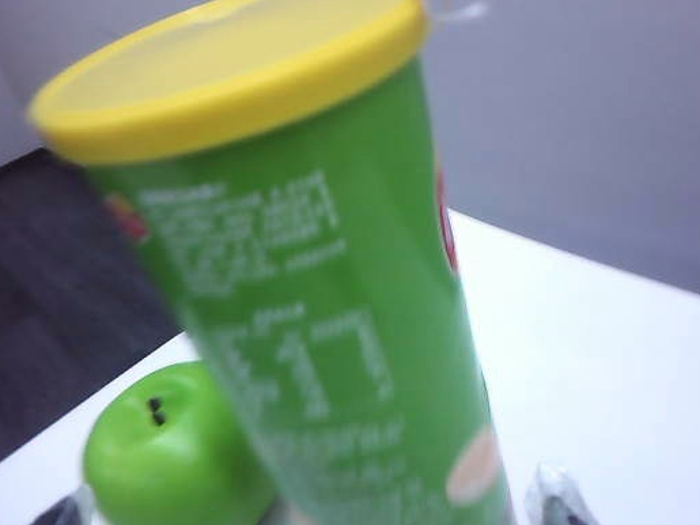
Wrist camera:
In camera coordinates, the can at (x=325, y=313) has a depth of 11.4 centimetres.
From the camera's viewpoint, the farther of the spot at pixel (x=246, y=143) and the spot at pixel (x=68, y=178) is the spot at pixel (x=68, y=178).
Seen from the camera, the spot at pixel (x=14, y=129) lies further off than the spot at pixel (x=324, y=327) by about 271.6 centimetres.
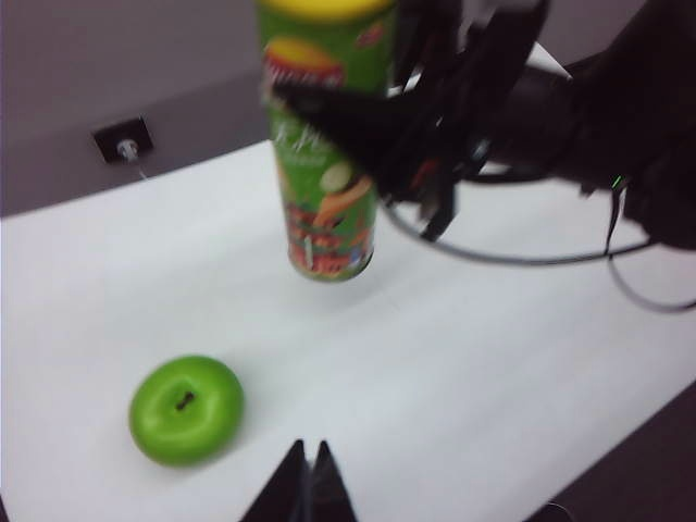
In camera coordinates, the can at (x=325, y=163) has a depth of 27.6 centimetres.
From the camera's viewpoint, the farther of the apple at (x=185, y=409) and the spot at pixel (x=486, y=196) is the spot at pixel (x=486, y=196).
